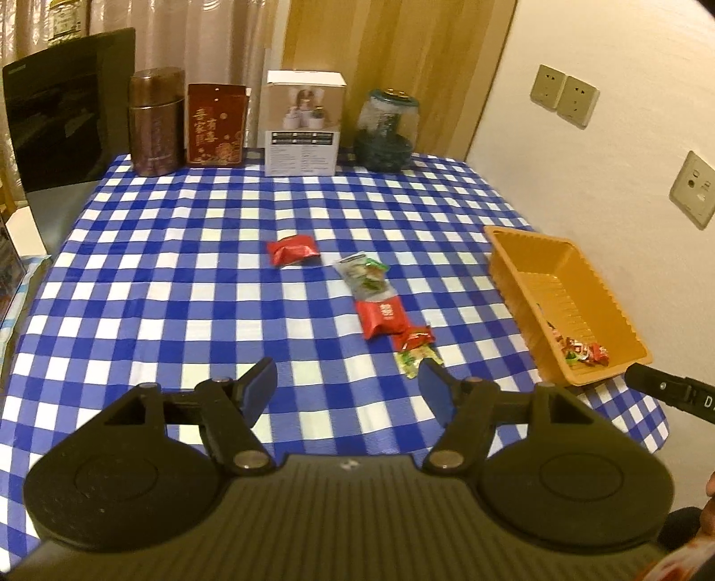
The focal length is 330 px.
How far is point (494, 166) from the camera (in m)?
0.728
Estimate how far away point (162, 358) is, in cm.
29.2
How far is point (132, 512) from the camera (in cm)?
3.8
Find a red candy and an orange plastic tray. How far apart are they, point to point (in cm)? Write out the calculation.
Red candy: pixel (299, 246), depth ≈ 42.4 cm
Orange plastic tray: pixel (544, 279), depth ≈ 50.4 cm
Difference in the image plane ≈ 40.4 cm
Depth difference = 50.4 - 42.4 = 8.0 cm
Total distance = √(difference in the image plane² + depth difference²) = √(40.4² + 8.0²) = 41.2 cm
